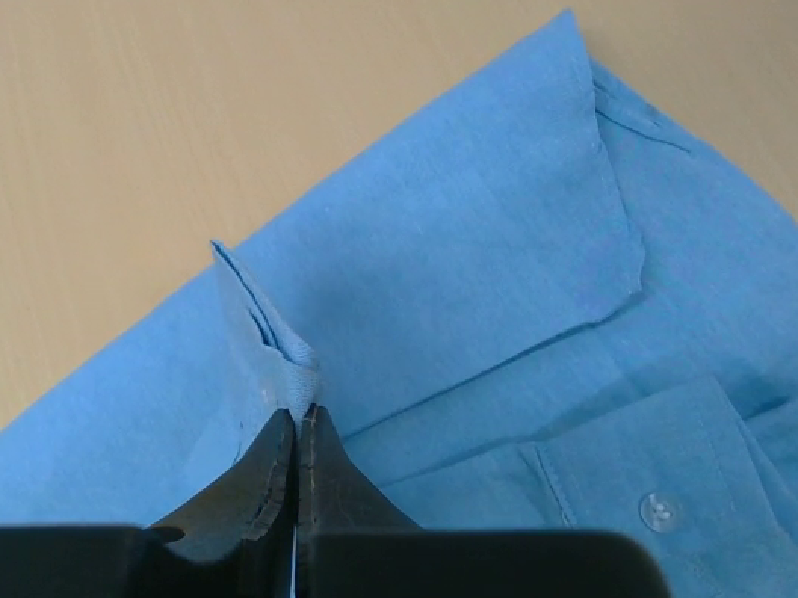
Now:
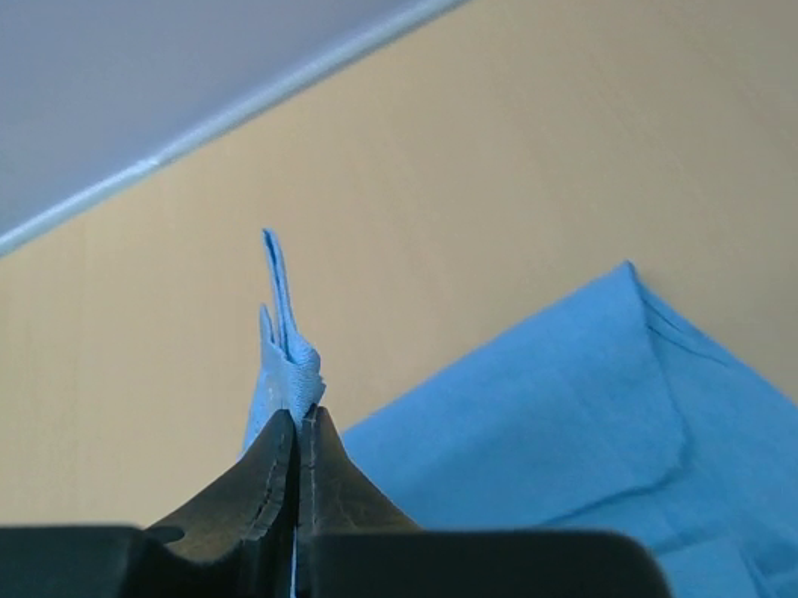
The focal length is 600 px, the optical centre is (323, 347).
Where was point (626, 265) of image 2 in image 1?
[565, 14]
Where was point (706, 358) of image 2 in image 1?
[665, 145]
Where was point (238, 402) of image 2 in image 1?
[31, 253]
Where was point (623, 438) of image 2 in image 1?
[562, 260]
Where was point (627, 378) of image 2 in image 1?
[568, 177]
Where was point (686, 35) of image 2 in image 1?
out of view
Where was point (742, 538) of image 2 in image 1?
[707, 374]
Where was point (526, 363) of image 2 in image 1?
[432, 165]
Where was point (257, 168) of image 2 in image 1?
out of view
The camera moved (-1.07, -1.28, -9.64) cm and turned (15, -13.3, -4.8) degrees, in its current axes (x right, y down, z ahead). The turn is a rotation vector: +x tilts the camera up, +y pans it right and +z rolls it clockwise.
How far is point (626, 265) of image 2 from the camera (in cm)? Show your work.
Same point in image 1: (565, 14)
Lens distortion: small
Without the rotation = (565, 14) rotated by (-15, 13.3, 4.8) degrees = (733, 196)
Shift in x = 733 - 626 = 107 px
Pixels from centre = 733 - 323 = 410 px
Depth = (focal length · move right - pixels from centre · move ahead) / shift = (600 · (-1.07) - 410 · (-9.64)) / 107 = (-642 - (-3952.4)) / 107 = 3310.4 / 107 = 30.9 cm
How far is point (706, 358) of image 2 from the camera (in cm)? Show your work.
Same point in image 1: (665, 145)
Lens distortion: small
Without the rotation = (665, 145) rotated by (-15, 13.3, 4.8) degrees = (869, 328)
Shift in x = 869 - 706 = 163 px
Pixels from centre = 869 - 323 = 546 px
Depth = (focal length · move right - pixels from centre · move ahead) / shift = (600 · (-1.07) - 546 · (-9.64)) / 163 = (-642 - (-5263.44)) / 163 = 4621.44 / 163 = 28.4 cm
